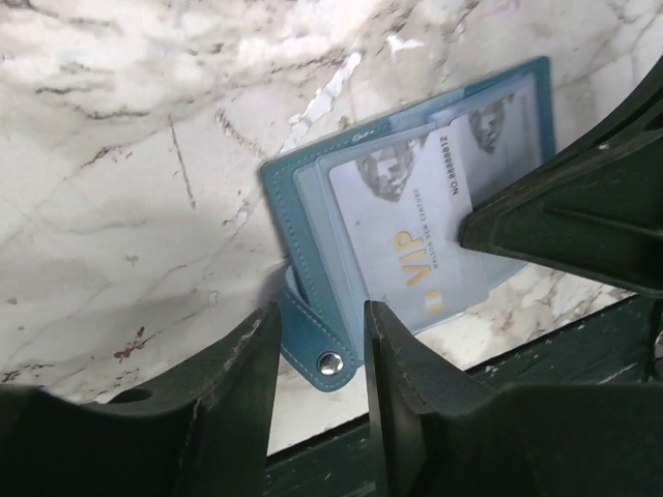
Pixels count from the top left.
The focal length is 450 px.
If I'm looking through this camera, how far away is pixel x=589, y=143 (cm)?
17.0
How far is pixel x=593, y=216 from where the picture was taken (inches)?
6.6
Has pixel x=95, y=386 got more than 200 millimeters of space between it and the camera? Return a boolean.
False
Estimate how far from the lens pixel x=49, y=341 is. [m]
0.150
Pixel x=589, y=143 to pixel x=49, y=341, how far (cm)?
20.8
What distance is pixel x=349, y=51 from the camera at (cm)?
17.2
